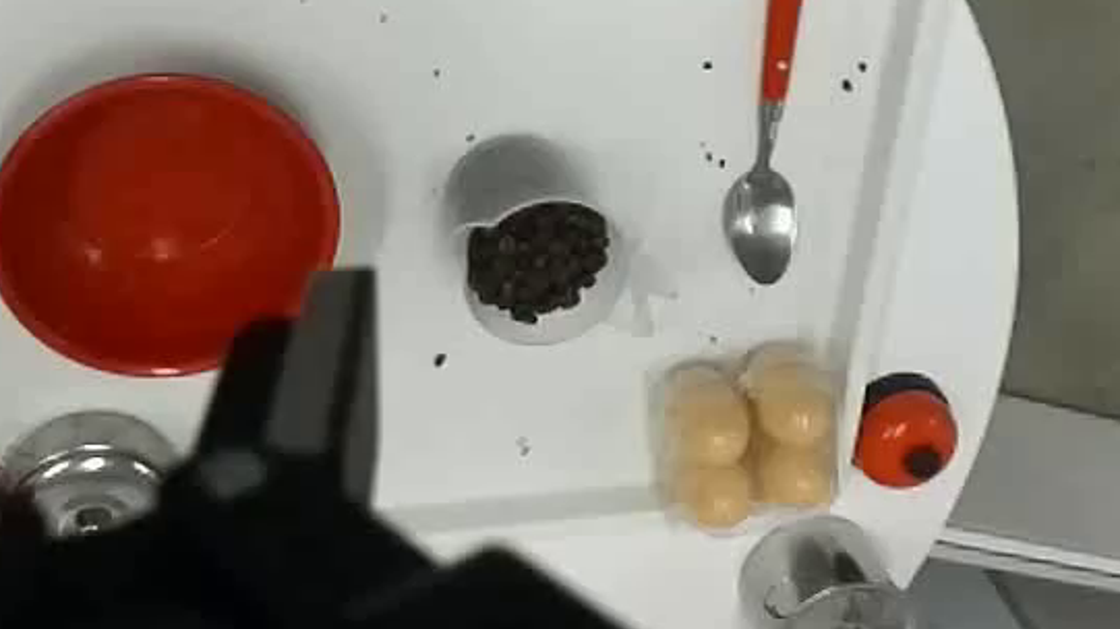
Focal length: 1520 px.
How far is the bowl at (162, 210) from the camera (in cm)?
71.7
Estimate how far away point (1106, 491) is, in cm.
178.9
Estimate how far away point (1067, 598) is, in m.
1.622
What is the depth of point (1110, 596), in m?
1.631
